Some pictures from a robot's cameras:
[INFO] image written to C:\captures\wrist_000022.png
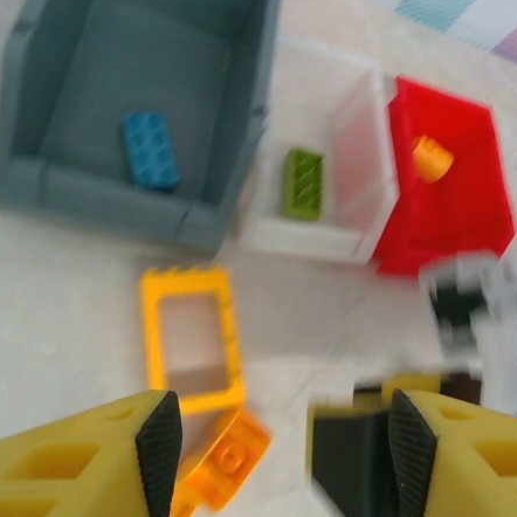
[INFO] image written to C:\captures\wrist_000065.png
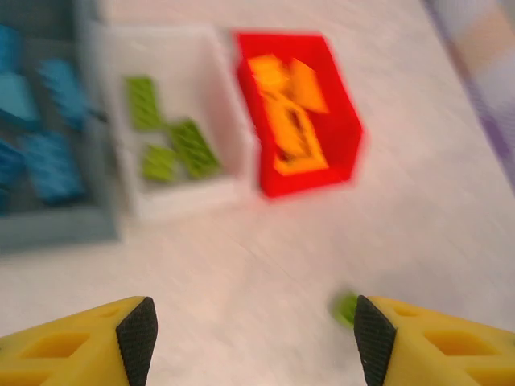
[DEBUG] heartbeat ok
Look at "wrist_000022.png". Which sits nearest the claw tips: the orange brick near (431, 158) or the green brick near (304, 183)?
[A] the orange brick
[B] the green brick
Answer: [B]
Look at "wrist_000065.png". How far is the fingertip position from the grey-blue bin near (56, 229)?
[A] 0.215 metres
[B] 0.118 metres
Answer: [A]
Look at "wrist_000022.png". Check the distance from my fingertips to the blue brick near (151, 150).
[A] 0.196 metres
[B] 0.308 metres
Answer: [B]
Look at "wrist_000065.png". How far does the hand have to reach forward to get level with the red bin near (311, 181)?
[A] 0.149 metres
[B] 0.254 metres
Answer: [B]
